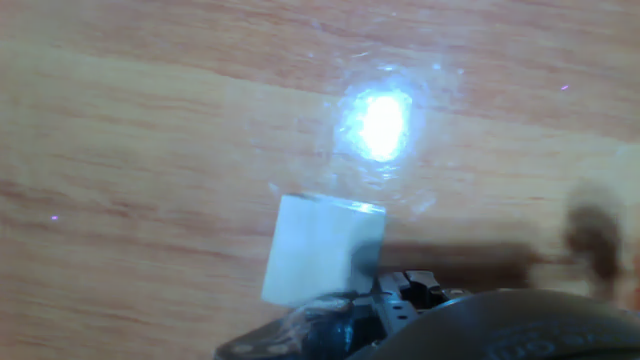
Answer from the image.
the depth at the surface at (x=564, y=216) in mm? Answer in JSON. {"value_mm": 236}
Can you estimate how far the surface at (x=127, y=156) is from the surface at (x=235, y=305) in mm? Answer in JSON. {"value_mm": 105}
Check whether the distance from the camera to the surface at (x=177, y=253) is below 400 millimeters. Answer in JSON. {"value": true}
camera to the surface at (x=585, y=52) distance pls
Use mm. Answer in JSON. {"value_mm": 236}
Checking: how far is the surface at (x=251, y=122) from my camera right now in mm? Answer in JSON. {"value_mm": 254}
Please report the distance between the lens and the surface at (x=5, y=274). Use mm. Answer in JSON. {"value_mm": 268}
